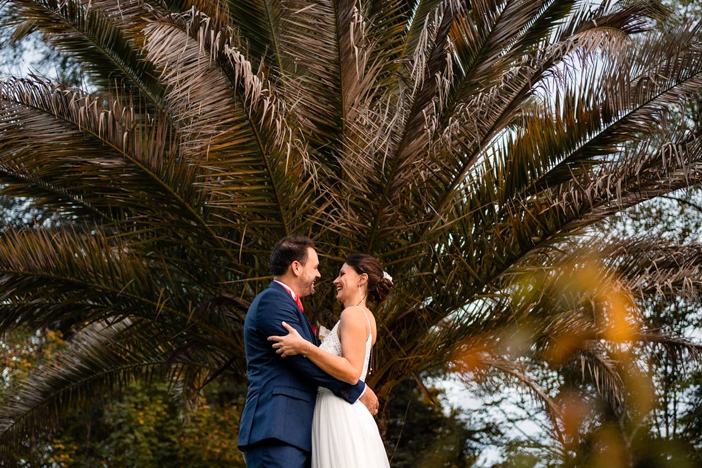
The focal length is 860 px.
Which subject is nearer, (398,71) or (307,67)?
(307,67)

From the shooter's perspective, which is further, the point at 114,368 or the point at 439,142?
the point at 114,368

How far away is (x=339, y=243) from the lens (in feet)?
22.6

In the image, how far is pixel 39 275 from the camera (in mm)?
6711

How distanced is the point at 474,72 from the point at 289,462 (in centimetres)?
329

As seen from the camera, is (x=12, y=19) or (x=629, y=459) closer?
(x=12, y=19)

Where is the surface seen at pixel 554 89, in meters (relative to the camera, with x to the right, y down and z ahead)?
(1.41, -1.00, 6.08)

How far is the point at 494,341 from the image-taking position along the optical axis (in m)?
7.11

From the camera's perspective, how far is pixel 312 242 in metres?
4.28

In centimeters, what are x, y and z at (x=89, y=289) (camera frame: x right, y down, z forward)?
(-213, 45, 697)

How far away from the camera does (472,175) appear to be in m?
6.43

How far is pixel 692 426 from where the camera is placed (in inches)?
544

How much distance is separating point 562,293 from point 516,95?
200 centimetres

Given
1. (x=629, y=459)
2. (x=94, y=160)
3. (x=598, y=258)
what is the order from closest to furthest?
(x=94, y=160) → (x=598, y=258) → (x=629, y=459)

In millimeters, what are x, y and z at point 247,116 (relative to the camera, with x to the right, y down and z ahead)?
(-670, -764, 5583)

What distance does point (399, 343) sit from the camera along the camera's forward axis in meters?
7.00

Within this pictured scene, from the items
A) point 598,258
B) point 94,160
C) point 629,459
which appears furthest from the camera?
point 629,459

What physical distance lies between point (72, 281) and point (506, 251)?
11.1ft

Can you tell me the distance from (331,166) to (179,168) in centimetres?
118

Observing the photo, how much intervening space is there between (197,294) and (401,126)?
2687 mm

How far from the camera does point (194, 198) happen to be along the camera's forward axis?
6.44 meters

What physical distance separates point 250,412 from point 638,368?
546 cm

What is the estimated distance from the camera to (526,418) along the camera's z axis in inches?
593
